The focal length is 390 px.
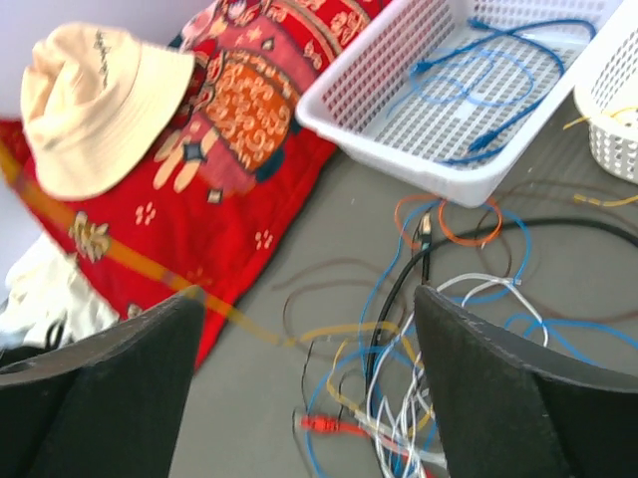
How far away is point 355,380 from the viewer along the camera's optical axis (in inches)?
15.20

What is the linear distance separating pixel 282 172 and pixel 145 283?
0.211 m

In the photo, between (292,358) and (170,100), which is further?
(170,100)

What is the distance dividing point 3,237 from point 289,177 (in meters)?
0.496

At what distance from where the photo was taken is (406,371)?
372 millimetres

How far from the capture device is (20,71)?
0.552 m

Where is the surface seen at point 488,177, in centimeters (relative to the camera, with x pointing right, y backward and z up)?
(14.2, -32.5, 5.4)

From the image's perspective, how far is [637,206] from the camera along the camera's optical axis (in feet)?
1.212

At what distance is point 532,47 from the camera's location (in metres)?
0.514

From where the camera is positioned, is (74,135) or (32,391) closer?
(32,391)

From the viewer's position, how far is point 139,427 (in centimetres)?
9.3

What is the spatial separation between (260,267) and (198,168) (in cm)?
13.8

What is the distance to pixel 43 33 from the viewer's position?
0.551 meters

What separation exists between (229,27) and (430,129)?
0.295 meters

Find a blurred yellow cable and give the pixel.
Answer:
(130, 259)

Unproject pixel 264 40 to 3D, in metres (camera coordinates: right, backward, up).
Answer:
(-0.067, -0.477, 0.249)

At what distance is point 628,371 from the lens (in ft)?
1.015

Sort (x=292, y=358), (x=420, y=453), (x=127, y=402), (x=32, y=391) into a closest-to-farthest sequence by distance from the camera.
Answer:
(x=32, y=391)
(x=127, y=402)
(x=420, y=453)
(x=292, y=358)
